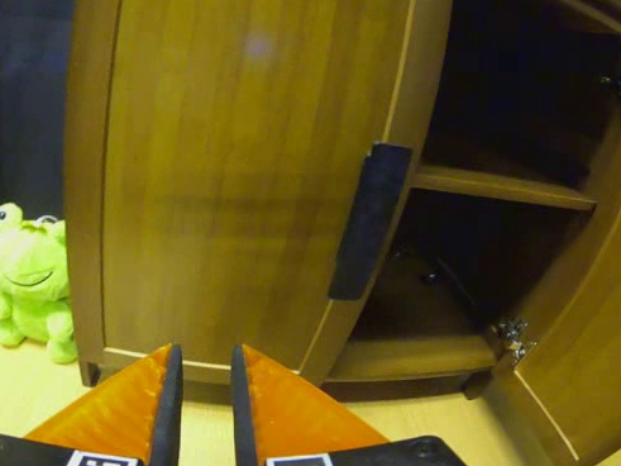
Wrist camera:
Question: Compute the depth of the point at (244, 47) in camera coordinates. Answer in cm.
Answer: 14.4 centimeters

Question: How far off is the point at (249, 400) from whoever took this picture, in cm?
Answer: 10.9 centimeters

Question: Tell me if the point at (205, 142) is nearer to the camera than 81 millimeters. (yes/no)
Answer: no

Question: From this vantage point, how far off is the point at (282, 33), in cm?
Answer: 14.4 centimeters

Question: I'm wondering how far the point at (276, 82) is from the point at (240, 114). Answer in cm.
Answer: 2.2 centimeters

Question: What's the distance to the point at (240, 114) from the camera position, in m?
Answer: 0.161 meters

